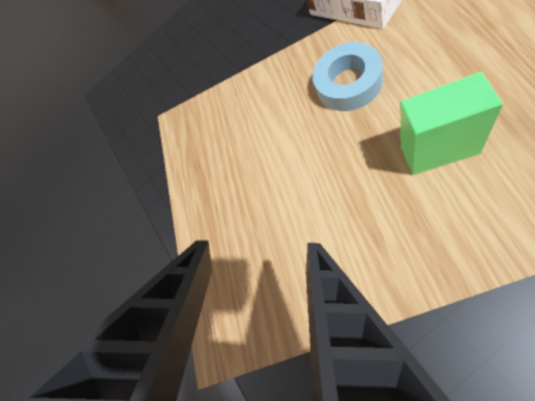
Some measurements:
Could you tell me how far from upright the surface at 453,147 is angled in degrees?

0

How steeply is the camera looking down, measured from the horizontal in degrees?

60

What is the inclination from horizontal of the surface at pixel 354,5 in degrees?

90

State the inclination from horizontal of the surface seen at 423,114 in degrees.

0

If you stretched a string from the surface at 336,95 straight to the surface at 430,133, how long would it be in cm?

10

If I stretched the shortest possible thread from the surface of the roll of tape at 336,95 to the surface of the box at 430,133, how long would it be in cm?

5

